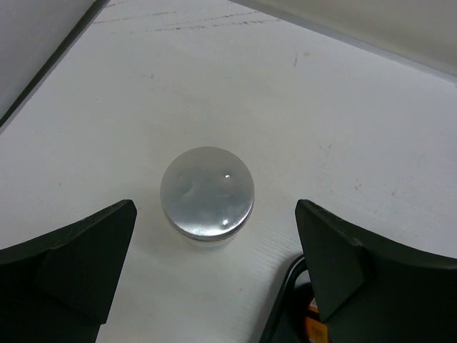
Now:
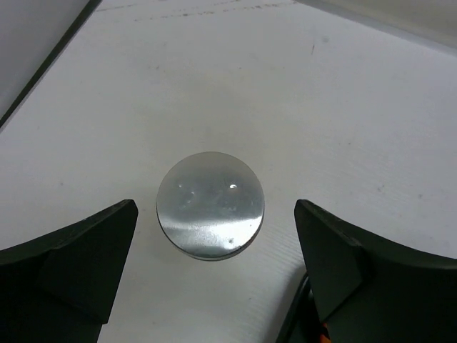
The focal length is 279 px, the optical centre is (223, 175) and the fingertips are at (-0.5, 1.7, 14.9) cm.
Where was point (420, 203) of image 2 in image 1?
[393, 200]
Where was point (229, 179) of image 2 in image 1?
[224, 170]
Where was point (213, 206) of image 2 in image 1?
[210, 194]
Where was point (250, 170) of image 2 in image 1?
[243, 163]
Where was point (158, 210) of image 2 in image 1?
[162, 200]
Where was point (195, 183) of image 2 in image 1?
[195, 173]
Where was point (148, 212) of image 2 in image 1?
[144, 211]
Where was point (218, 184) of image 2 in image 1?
[214, 174]
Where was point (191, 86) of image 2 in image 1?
[185, 94]
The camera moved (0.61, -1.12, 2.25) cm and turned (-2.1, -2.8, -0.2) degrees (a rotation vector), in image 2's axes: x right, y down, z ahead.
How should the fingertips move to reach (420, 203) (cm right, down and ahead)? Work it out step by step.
In image 1: (393, 200)
Lens distortion: small
Corrected for the turn = (393, 200) rotated by (2.1, 2.8, 0.2) degrees = (412, 191)
Shift in y = 191 - 203 = -12 px
Pixels from centre = 191 - 175 = 16 px
Depth = (focal length * move down - pixels from centre * move ahead) / shift = (279 * (-1.12) - 16 * 2.25) / (-12) = (-312.48 - 36) / (-12) = -348.48 / (-12) = 29.0 cm
Right of the camera: about 20.7 cm
Down from the camera: about 2.9 cm
Offset = (right, down, depth) - fingertips = (20.7, 2.9, 29.0) - (-0.5, 1.7, 14.9) = (21.2, 1.2, 14.1) cm
If I closed now, would that point be between the fingertips? no
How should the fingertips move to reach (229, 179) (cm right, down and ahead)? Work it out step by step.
In image 1: (224, 170)
Lens distortion: small
Corrected for the turn = (224, 170) rotated by (2.1, 2.8, 0.2) degrees = (238, 160)
Shift in y = 160 - 179 = -19 px
Pixels from centre = 160 - 175 = -15 px
Depth = (focal length * move down - pixels from centre * move ahead) / shift = (279 * (-1.12) - (-15) * 2.25) / (-19) = (-312.48 - (-33.75)) / (-19) = -278.73 / (-19) = 14.7 cm
Right of the camera = (x - centre x) * depth / focal length = (229 - 223) * 14.7 / 279 = 0.3 cm
Down from the camera = (y - centre y) * depth / focal length = (179 - 175) * 14.7 / 279 = 0.2 cm
Offset = (right, down, depth) - fingertips = (0.3, 0.2, 14.7) - (-0.5, 1.7, 14.9) = (0.8, -1.5, -0.2) cm
If I closed now, would that point be between the fingertips? maybe
